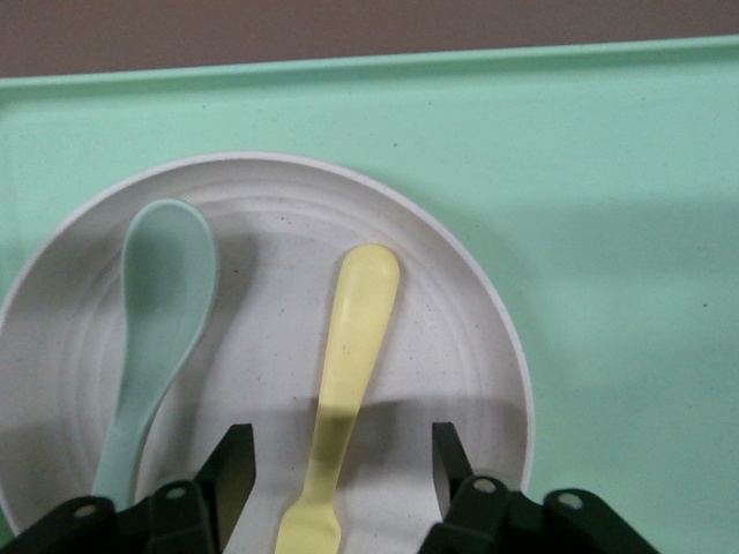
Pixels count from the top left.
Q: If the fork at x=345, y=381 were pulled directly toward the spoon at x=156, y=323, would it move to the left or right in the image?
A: left
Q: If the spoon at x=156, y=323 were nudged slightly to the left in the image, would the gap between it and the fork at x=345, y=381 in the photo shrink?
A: no
